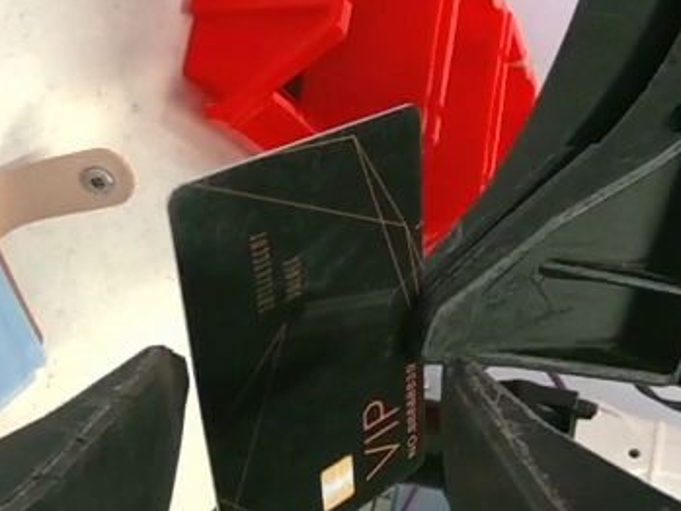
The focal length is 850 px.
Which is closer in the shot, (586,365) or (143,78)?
(586,365)

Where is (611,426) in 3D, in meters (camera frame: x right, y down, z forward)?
(0.170, 0.107, 0.525)

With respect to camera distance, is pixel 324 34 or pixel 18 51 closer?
pixel 18 51

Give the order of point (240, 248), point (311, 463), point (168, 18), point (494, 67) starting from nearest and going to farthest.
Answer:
1. point (240, 248)
2. point (311, 463)
3. point (168, 18)
4. point (494, 67)

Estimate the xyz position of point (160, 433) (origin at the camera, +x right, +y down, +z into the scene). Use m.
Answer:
(-0.027, 0.027, 0.127)

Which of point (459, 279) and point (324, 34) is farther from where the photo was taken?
point (324, 34)

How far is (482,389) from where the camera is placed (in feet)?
0.39

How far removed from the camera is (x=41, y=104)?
30.1 centimetres

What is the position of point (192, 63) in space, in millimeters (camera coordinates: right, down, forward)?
(-66, -85, 376)

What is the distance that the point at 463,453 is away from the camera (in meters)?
0.11

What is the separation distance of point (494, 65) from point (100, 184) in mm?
351

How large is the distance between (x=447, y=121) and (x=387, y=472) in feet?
1.38

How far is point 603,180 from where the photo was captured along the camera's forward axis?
0.18 meters

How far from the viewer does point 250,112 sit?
1.182ft

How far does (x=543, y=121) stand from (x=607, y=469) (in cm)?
12.6

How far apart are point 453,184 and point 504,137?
127 mm

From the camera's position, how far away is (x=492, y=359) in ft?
0.59

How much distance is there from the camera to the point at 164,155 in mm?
369

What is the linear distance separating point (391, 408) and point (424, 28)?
0.32 metres

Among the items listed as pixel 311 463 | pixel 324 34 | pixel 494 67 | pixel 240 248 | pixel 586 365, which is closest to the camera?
pixel 240 248

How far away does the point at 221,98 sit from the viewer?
1.222 feet

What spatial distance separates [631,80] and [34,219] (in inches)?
7.77

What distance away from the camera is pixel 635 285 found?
201 mm
